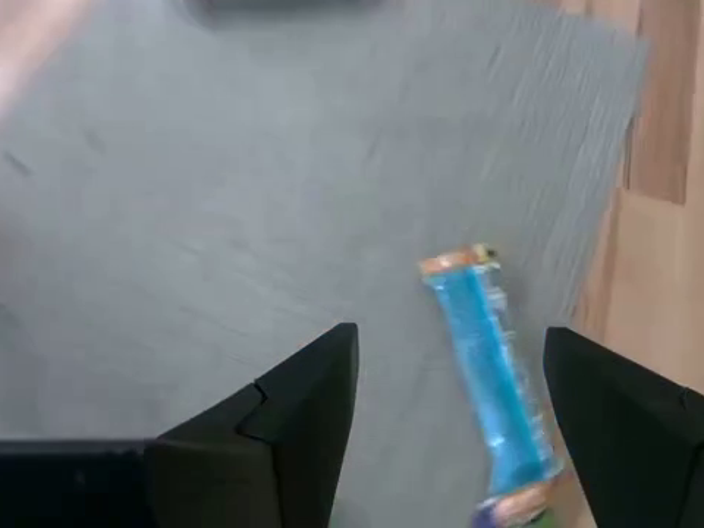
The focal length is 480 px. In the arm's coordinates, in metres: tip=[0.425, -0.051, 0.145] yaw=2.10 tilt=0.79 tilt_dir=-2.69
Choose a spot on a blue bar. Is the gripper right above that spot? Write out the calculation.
Blue bar: pixel (490, 365)
Going straight down, the gripper lands at: (417, 428)
Gap right in the image ~ 0.035 m
Gap up in the image ~ 0.027 m
Image right, in the arm's axes = (cos(yaw), sin(yaw)) = (cos(2.10), sin(2.10)) = (-0.505, 0.863)
Image up, in the arm's axes = (-sin(yaw), cos(yaw)) = (-0.863, -0.505)
Move = gap right * image right + gap up * image up = 0.035 * (-0.505, 0.863) + 0.027 * (-0.863, -0.505) = (-0.041, 0.017) m
Goal = tip + move = (0.425, -0.051) + (-0.041, 0.017) = (0.384, -0.034) m
Length of the move = sqrt((-0.041)**2 + 0.017**2) = 0.044 m
Lined up (within 0.02 m)? 0.044 >= 0.02, so no
